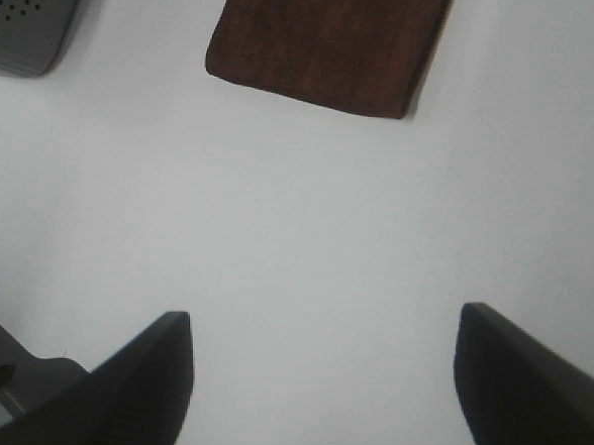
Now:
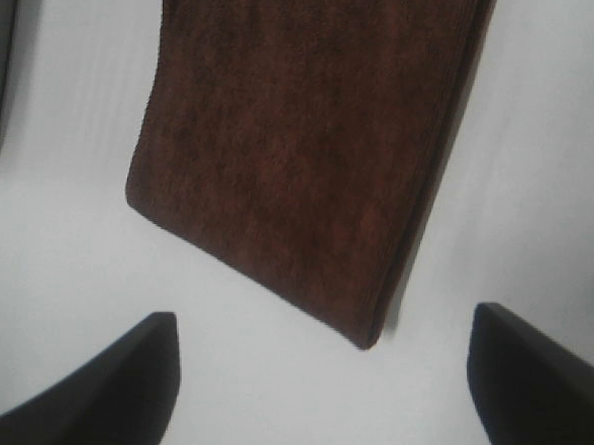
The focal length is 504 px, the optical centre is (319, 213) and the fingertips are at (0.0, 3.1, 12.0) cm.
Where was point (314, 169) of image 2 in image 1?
[362, 19]
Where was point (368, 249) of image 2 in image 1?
[400, 60]
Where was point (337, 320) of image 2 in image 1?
[379, 105]
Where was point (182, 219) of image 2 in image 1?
[254, 70]
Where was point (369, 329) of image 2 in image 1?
[400, 106]
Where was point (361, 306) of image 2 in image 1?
[396, 90]
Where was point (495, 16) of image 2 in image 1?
out of view
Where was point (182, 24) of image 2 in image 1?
out of view
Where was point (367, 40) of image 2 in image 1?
out of view
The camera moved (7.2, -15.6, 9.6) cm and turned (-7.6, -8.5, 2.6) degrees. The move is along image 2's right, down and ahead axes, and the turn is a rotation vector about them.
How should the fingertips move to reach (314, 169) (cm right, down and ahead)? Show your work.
Same point in image 1: (362, 19)
Lens distortion: small
Without the rotation = (362, 19) rotated by (7.6, 8.5, -2.6) degrees = (433, -72)
Disparity in y = -72 - 169 = -241 px
Pixels from centre = -72 - 213 = -285 px
Depth = (focal length * move down - pixels from centre * move ahead) / disparity = (504 * (-15.6) - (-285) * 9.6) / (-241) = (-7862.4 - (-2736)) / (-241) = -5126.4 / (-241) = 21.3 cm
Right of the camera = (x - centre x) * depth / focal length = (314 - 319) * 21.3 / 504 = -0.2 cm
Down from the camera = (y - centre y) * depth / focal length = (169 - 213) * 21.3 / 504 = -1.9 cm
From the fingertips = (right, down, depth) - fingertips = (-0.2, -1.9, 21.3) - (0.0, 3.1, 12.0) = (-0.2, -5.0, 9.3) cm
Between the fingers? no
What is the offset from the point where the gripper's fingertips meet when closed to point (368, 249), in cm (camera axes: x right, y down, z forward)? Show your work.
Same point in image 1: (400, 60)
Lens distortion: small
Without the rotation = (400, 60) rotated by (7.6, 8.5, -2.6) degrees = (476, -30)
Disparity in y = -30 - 249 = -279 px
Pixels from centre = -30 - 213 = -243 px
Depth = (focal length * move down - pixels from centre * move ahead) / disparity = (504 * (-15.6) - (-243) * 9.6) / (-279) = (-7862.4 - (-2332.8)) / (-279) = -5529.6 / (-279) = 19.8 cm
Right of the camera = (x - centre x) * depth / focal length = (368 - 319) * 19.8 / 504 = 1.9 cm
Down from the camera = (y - centre y) * depth / focal length = (249 - 213) * 19.8 / 504 = 1.4 cm
From the fingertips = (right, down, depth) - fingertips = (1.9, 1.4, 19.8) - (0.0, 3.1, 12.0) = (1.9, -1.7, 7.8) cm
Between the fingers? no
